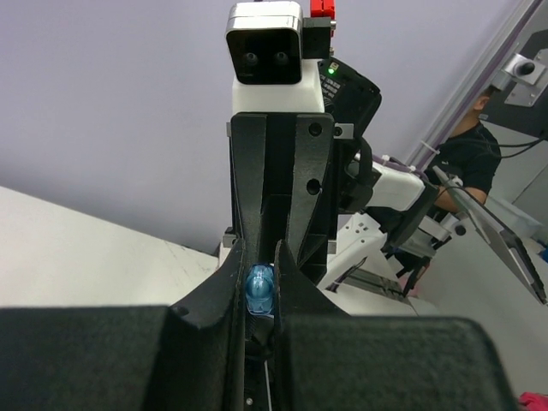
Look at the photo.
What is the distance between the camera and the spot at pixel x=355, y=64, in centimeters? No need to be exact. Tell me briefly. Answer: Measured from the camera, the spot at pixel x=355, y=64 is 62 centimeters away.
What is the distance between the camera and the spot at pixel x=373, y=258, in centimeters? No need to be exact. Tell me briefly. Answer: Measured from the camera, the spot at pixel x=373, y=258 is 119 centimeters away.
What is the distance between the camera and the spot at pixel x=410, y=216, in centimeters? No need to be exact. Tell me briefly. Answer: Measured from the camera, the spot at pixel x=410, y=216 is 52 centimeters away.
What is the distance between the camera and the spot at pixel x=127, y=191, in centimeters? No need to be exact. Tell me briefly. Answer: Measured from the camera, the spot at pixel x=127, y=191 is 71 centimeters away.
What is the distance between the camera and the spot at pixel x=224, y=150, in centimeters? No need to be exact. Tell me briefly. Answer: Measured from the camera, the spot at pixel x=224, y=150 is 69 centimeters away.
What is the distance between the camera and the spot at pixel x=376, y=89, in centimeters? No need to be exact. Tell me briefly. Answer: Measured from the camera, the spot at pixel x=376, y=89 is 26 centimeters away.
